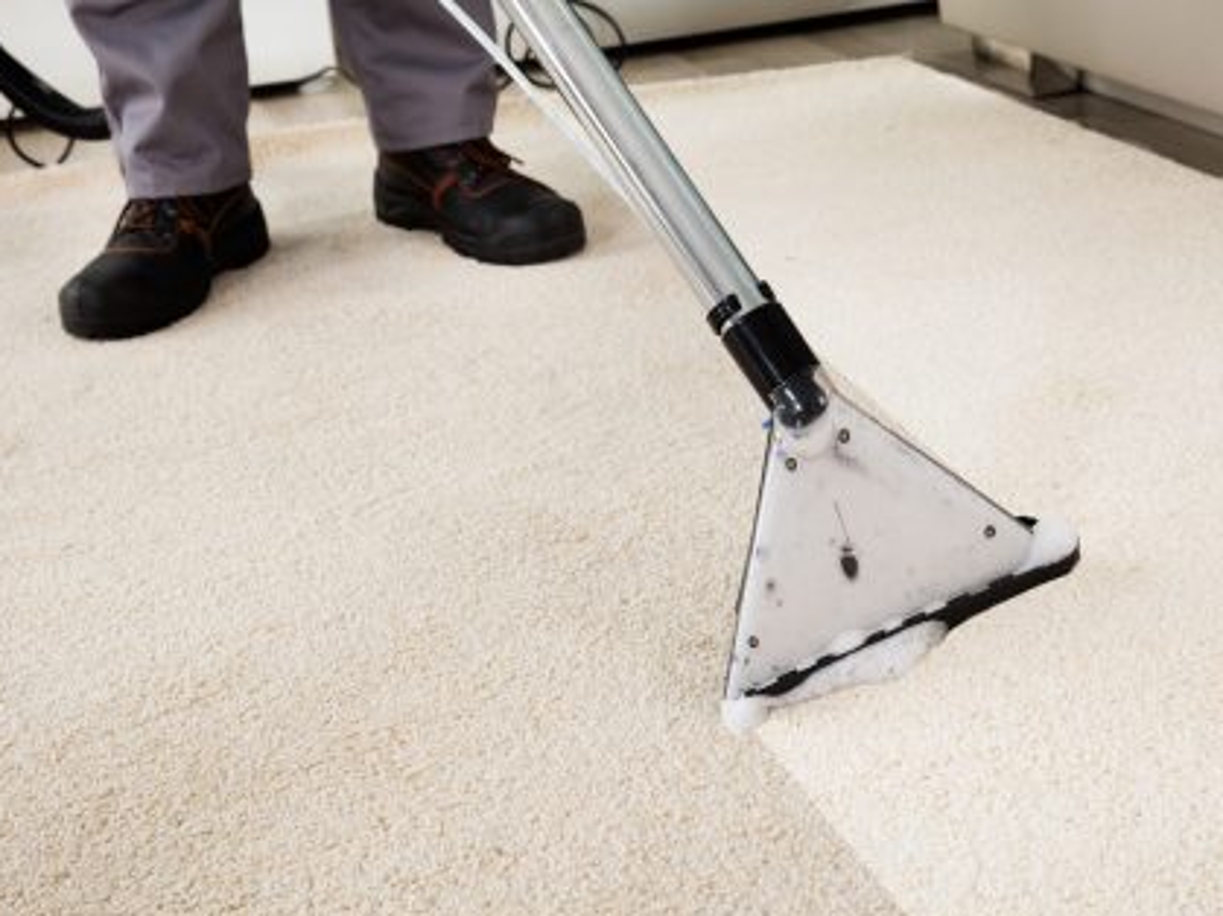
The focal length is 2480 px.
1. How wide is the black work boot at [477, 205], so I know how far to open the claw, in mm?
I'd put it at 120 millimeters.
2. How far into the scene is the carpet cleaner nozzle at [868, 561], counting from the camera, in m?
1.864 meters.
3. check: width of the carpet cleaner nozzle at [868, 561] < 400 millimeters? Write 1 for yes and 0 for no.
1
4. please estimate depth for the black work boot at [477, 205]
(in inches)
Approximately 106.5 inches.
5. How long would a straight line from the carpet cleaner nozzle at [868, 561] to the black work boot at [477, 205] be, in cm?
About 98.9 centimeters.
